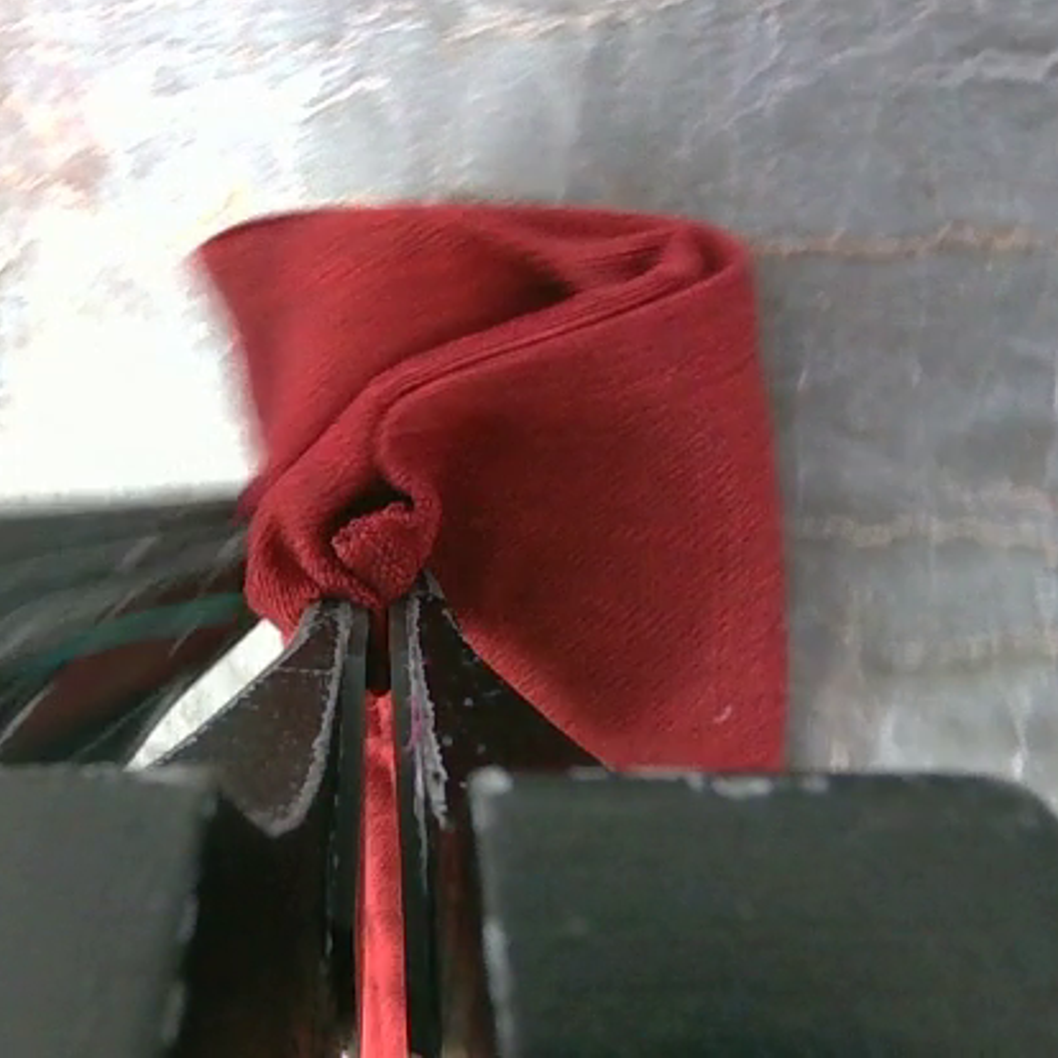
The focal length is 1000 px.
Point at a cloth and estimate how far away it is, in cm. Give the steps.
Position in the image: (512, 394)
Edges: (246, 498), (775, 481)
Size in pixels = √((775 - 246)² + (498 - 481)²) = 529 px
Real size ≈ 6.8 cm
Distance = focal length · real size / size in pixels = 1000 · 6.8 / 529 = 12.9 cm
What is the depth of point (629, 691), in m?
0.14
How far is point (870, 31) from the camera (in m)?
0.11
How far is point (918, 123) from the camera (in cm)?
10.9
